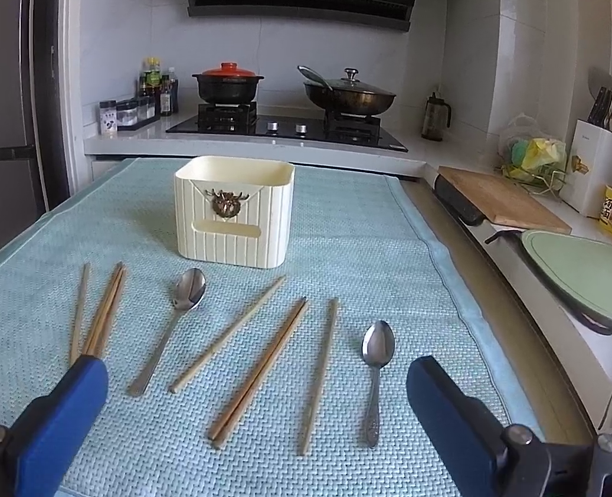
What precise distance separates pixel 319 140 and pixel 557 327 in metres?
0.858

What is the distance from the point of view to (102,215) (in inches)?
24.46

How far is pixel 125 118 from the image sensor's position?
3.435ft

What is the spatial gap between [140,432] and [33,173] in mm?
1080

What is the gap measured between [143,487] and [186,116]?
4.526ft

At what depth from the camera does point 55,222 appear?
0.575 m

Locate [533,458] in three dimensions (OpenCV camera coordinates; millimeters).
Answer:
(53, 46, 60)

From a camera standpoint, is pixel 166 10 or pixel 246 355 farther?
pixel 166 10

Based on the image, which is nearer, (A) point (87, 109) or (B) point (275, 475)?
(B) point (275, 475)

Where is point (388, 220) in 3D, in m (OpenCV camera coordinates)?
(0.170, -0.057, 0.733)

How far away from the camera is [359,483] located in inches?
9.83

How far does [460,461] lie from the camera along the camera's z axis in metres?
0.075

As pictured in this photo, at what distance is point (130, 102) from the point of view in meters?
1.043

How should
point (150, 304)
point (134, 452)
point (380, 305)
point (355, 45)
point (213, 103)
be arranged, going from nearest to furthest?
point (134, 452) → point (150, 304) → point (380, 305) → point (213, 103) → point (355, 45)

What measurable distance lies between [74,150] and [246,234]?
79.2 centimetres

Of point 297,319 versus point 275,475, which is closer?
point 275,475

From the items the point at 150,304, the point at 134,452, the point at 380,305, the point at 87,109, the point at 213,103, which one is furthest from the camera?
the point at 213,103

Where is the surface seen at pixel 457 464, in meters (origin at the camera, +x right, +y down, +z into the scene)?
(0.041, 0.055, 0.076)

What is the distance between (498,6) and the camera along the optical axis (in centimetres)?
84.0

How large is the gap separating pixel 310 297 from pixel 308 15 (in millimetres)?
1234

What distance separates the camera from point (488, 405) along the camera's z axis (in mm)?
330

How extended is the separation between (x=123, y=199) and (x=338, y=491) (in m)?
0.688

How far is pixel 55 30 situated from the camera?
2.331 ft
